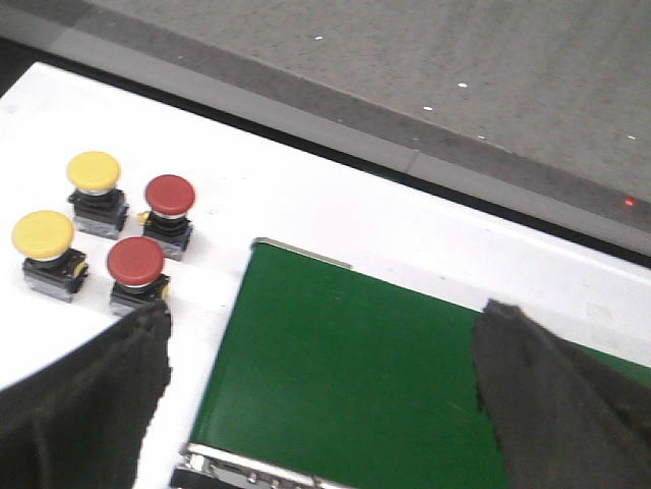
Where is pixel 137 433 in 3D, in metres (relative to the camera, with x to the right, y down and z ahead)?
(-0.036, 0.041, 0.097)

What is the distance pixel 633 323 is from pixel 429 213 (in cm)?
23.9

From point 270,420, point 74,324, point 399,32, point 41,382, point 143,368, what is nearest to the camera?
point 41,382

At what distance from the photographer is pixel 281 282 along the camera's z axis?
37.0cm

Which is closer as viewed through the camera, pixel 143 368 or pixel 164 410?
pixel 143 368

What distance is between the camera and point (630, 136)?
22.12 inches

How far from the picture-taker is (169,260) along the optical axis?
0.432 meters

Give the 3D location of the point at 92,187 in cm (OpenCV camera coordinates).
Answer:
(-17.4, -2.5, 37.3)

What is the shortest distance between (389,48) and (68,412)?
523 mm

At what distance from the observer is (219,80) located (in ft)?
1.655

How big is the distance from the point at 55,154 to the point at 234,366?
0.936 ft

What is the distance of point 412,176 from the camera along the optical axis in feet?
1.866

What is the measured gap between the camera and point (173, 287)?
41.8cm

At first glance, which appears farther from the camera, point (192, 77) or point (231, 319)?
point (192, 77)

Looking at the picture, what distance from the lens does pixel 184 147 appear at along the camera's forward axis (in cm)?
51.1

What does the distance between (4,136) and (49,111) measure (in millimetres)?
48

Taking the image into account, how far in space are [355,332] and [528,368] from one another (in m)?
0.277

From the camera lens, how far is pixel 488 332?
111mm

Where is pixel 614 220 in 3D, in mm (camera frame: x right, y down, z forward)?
(309, -2, 539)

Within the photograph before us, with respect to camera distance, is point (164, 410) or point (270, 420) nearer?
point (270, 420)

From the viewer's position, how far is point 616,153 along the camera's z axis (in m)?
0.534

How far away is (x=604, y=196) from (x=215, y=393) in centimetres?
42.1

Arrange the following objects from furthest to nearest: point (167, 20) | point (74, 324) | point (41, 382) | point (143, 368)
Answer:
point (167, 20), point (74, 324), point (143, 368), point (41, 382)
